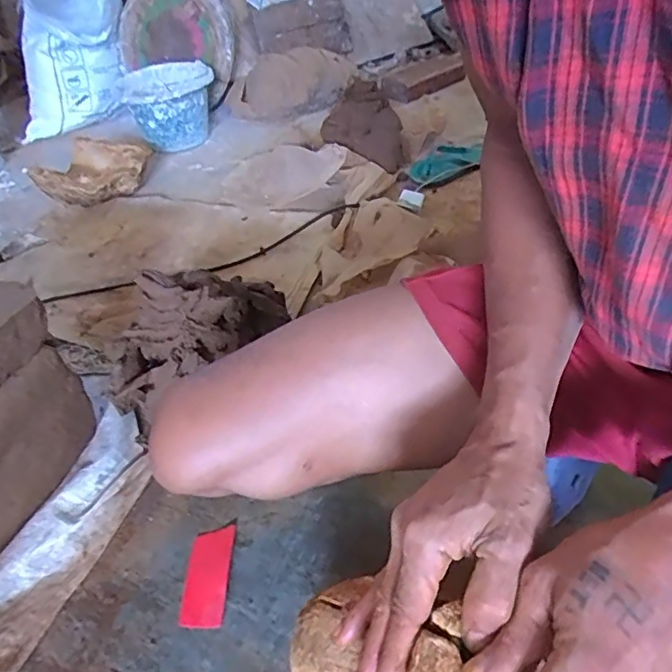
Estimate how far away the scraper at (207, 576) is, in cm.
61.5
